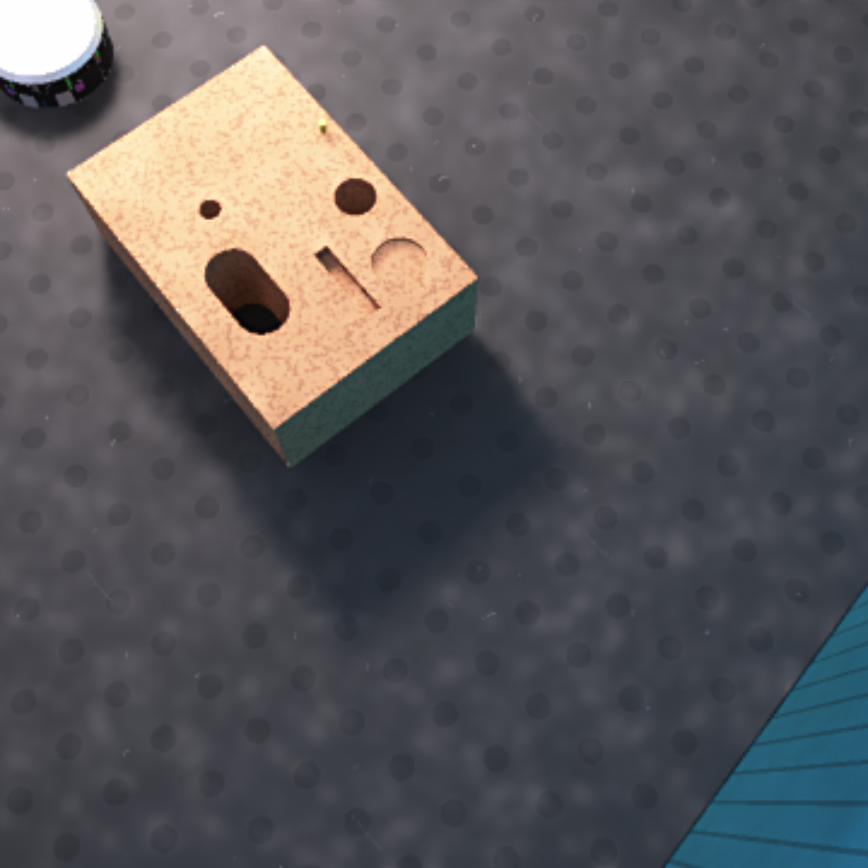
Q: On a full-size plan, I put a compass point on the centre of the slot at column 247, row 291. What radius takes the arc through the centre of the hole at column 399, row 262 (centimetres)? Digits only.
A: 8.9
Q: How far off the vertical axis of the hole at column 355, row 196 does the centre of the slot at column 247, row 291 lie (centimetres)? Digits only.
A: 8.7
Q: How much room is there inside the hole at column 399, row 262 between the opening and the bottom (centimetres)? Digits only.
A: 0.4
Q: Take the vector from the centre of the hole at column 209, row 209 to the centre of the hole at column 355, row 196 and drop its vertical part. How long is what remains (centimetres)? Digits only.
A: 8.6
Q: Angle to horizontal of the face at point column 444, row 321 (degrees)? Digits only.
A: 90
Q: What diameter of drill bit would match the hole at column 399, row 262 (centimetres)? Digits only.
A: 3.3
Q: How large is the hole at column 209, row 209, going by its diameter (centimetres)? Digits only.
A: 1.4
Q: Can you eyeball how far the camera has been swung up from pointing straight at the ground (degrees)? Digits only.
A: 19
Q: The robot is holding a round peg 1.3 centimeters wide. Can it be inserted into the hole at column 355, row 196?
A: Yes
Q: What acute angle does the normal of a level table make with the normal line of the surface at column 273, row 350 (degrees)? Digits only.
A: 0
